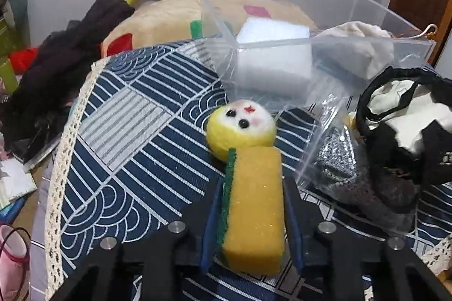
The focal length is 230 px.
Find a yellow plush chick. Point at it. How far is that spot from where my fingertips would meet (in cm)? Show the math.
Where the fingertips would meet: pixel (252, 185), depth ≈ 13.1 cm
Yellow plush chick: pixel (238, 124), depth ≈ 14.8 cm
Forward = object depth − fingertip depth = 14.8 − 13.1 = 1.7 cm
Right of the fingertips ≈ -0.9 cm
Down from the fingertips ≈ -3.5 cm
Distance = √(forward² + right² + down²) = √(1.7² + (-0.9)² + (-3.5)²) = 4.0 cm
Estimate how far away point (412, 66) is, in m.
0.22
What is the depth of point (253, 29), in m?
0.24
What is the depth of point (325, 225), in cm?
7.7
